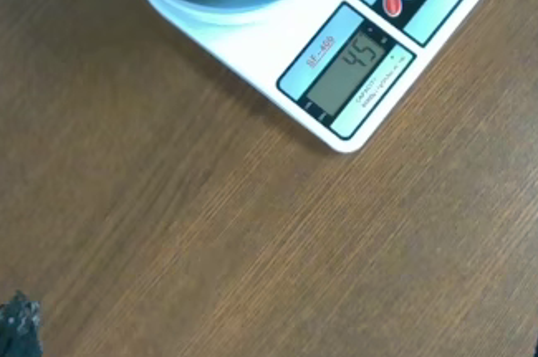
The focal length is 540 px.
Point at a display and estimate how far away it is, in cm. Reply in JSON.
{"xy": [363, 52], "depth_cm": 32.1}
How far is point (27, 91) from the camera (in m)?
0.364
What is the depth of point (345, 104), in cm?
31.7
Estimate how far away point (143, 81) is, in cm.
35.5
